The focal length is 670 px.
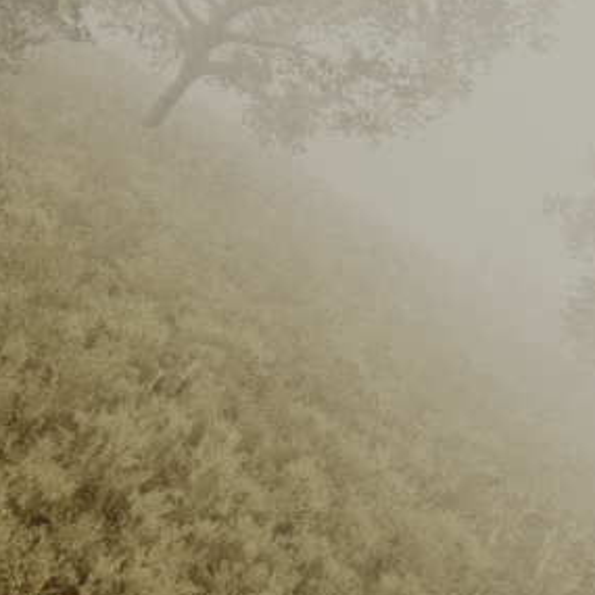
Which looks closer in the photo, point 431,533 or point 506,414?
point 431,533

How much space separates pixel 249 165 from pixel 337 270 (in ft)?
16.8

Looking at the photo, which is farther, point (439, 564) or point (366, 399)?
point (366, 399)

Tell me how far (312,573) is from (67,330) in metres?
2.87

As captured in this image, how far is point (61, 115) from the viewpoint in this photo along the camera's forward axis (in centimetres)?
1290

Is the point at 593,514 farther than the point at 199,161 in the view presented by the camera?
No

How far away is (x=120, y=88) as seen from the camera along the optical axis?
55.4ft

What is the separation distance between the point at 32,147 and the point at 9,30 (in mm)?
1933

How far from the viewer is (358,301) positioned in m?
14.1

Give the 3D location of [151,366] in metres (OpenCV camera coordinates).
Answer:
(-1.43, 0.68, 6.92)

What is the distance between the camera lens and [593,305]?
18.3 metres

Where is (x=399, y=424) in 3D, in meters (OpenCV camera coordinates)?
(1.49, 1.80, 9.43)

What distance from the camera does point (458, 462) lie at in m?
9.14

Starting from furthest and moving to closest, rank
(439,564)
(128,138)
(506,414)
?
1. (128,138)
2. (506,414)
3. (439,564)

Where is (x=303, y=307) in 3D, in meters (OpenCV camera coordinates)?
(0.16, 0.17, 11.50)

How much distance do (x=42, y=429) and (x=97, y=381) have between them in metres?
0.62

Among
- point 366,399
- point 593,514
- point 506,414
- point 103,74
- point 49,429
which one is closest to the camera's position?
point 49,429

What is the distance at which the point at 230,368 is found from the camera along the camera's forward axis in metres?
7.92

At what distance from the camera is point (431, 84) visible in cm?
1489

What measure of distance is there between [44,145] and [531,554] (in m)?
8.81

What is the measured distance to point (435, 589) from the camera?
256 inches

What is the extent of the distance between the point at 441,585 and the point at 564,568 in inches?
74.4
